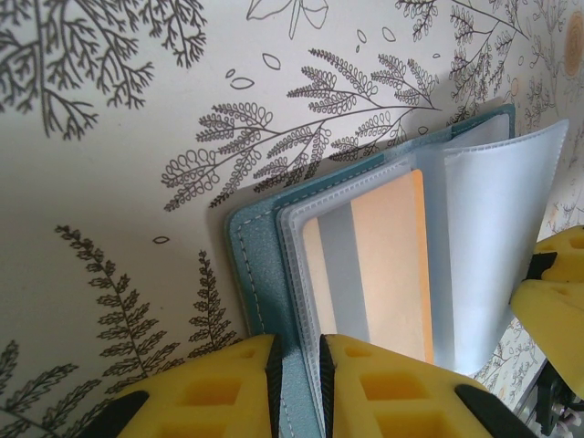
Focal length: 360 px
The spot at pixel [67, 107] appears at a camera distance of 0.061 m.
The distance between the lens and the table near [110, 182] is 0.067 m.
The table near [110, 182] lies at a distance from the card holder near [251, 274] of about 0.037 m.
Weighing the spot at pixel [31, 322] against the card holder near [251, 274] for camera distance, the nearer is the spot at pixel [31, 322].
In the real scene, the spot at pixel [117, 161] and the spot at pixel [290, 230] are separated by 0.039 m, point to point.
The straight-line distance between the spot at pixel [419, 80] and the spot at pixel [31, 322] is 0.129 m.
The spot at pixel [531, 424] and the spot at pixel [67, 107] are 0.417 m apart.
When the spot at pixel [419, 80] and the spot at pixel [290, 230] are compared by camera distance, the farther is the spot at pixel [419, 80].
